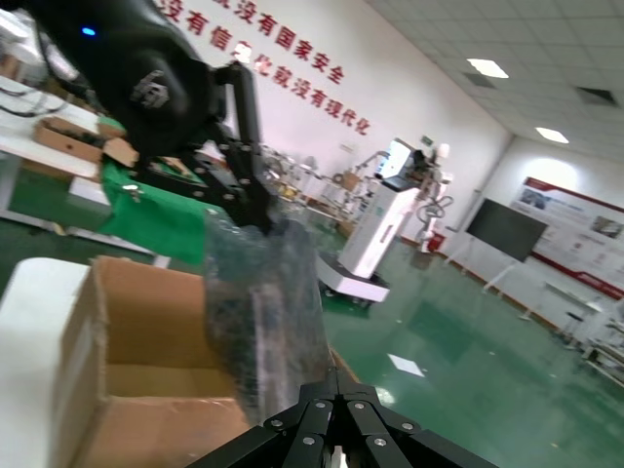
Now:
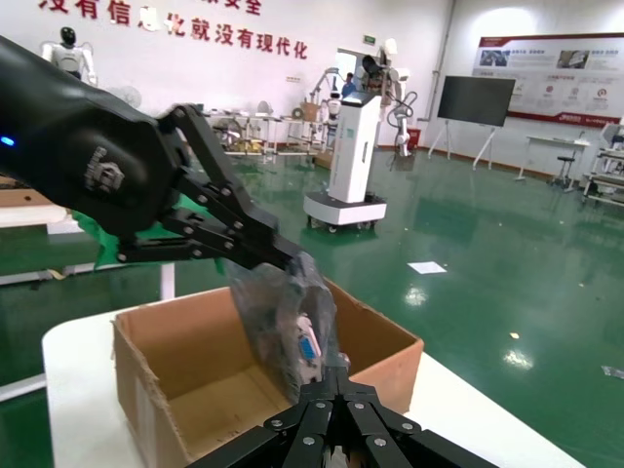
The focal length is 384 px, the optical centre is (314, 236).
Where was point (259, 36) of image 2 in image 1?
[331, 101]
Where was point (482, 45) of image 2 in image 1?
[526, 183]
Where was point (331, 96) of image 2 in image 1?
[375, 175]
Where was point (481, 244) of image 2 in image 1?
[466, 365]
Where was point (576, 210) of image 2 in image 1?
[571, 370]
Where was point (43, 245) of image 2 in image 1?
[60, 199]
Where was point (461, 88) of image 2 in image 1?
[496, 214]
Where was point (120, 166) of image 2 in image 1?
[168, 90]
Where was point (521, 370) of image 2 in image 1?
out of view
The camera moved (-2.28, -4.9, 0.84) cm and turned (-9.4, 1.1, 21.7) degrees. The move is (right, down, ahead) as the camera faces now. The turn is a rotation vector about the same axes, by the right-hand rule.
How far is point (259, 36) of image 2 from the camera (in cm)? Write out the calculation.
In image 1: (331, 101)
Lens distortion: small
Without the rotation = (331, 101) rotated by (9.4, -1.1, -21.7) degrees = (257, 32)
Disparity in y = 32 - 36 = -4 px, too small to triangulate
Depth ≈ 589.2 cm
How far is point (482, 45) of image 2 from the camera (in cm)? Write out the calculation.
In image 1: (526, 183)
Lens distortion: small
Without the rotation = (526, 183) rotated by (9.4, -1.1, -21.7) degrees = (480, 41)
Disparity in y = 41 - 45 = -4 px, too small to triangulate
Depth ≈ 647.2 cm
